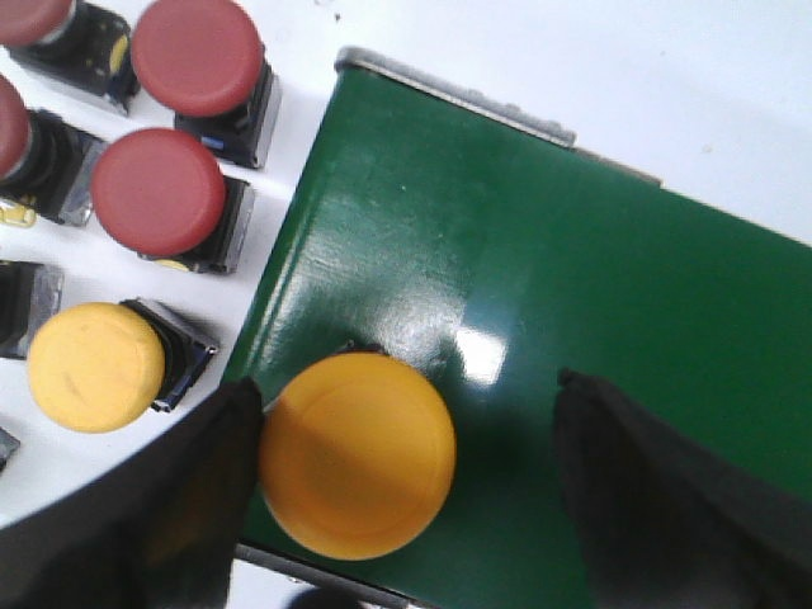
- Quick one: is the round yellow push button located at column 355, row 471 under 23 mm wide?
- no
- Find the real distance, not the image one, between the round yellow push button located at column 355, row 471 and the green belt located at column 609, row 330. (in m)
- Approximately 0.113 m.
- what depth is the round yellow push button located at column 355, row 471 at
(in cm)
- 12.3 cm or so.
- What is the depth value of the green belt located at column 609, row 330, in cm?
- I'd say 20.3 cm.
